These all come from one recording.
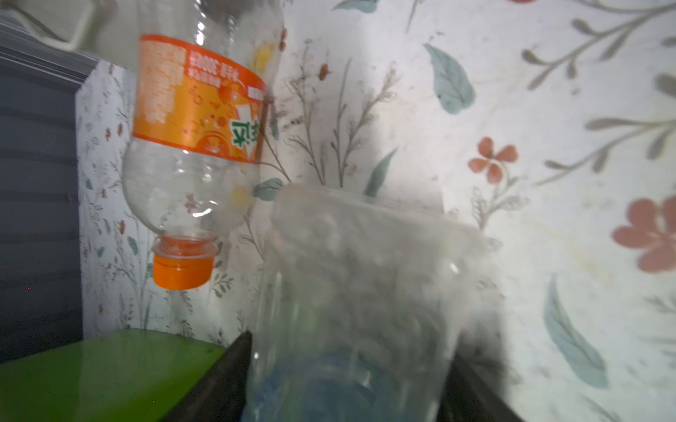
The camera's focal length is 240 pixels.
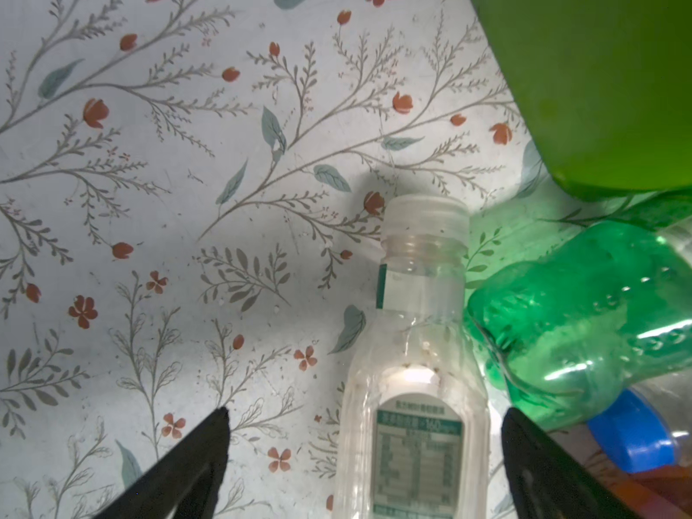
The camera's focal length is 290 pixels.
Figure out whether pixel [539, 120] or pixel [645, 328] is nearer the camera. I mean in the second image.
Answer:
pixel [645, 328]
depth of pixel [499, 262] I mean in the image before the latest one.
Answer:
8.6 cm
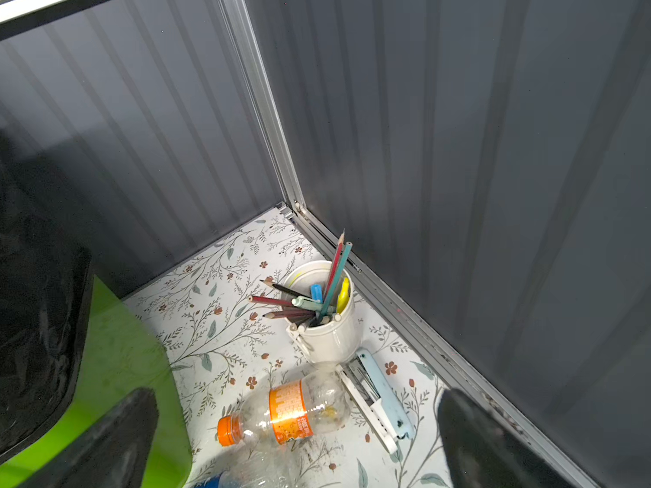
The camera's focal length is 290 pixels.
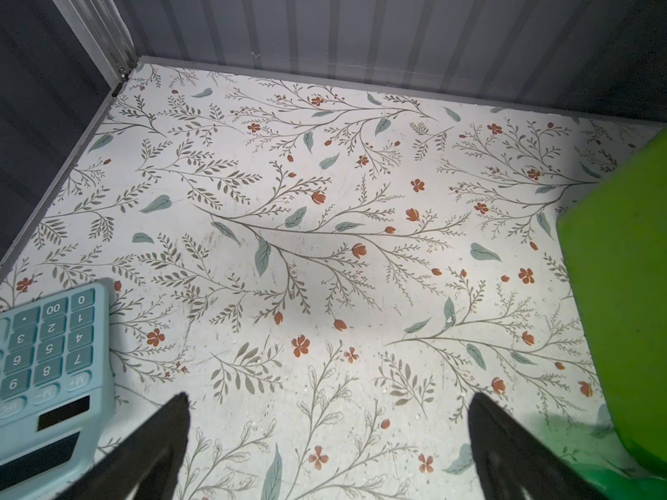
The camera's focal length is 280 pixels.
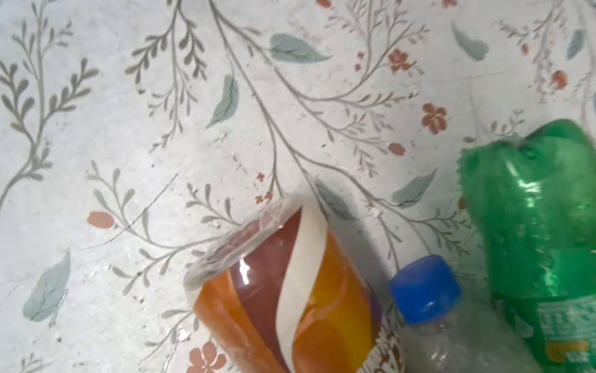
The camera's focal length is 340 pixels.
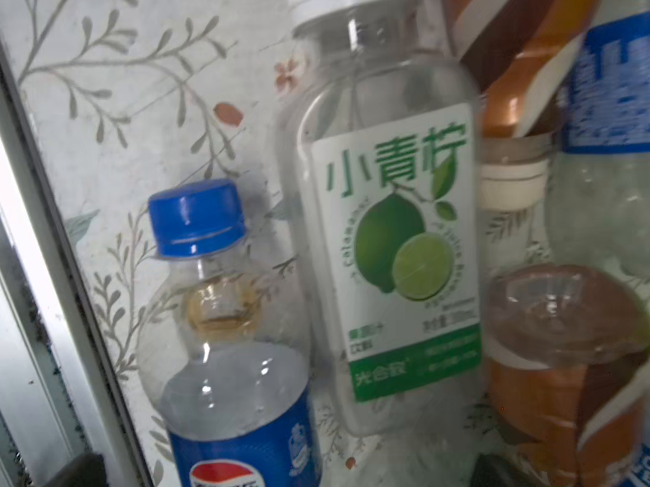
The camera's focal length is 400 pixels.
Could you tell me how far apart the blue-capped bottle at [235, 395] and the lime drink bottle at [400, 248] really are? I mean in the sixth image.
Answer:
7.0 cm
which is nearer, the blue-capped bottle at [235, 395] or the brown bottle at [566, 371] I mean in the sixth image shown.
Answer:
the blue-capped bottle
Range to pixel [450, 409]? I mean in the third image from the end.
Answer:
23.6 cm
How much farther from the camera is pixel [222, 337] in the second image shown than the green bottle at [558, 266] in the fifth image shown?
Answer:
3.5 cm
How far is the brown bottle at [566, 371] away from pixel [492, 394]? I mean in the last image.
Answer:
3.8 cm
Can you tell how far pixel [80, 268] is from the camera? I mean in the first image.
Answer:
38.3 cm
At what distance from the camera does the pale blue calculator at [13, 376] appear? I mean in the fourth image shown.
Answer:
20.6 cm
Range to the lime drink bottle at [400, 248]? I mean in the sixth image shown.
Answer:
13.5 cm
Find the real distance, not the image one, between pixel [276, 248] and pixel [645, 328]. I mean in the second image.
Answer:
16.0 cm
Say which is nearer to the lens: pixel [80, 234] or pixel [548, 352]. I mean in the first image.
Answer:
pixel [548, 352]
